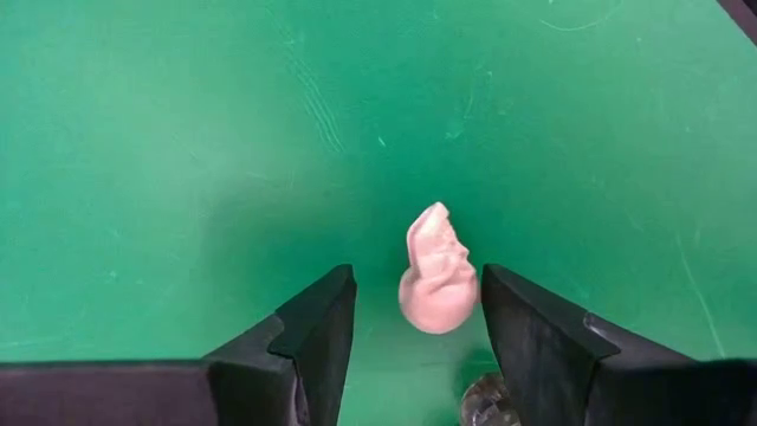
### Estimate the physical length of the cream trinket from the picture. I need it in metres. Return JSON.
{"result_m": 0.031}

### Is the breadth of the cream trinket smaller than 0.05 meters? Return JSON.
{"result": true}

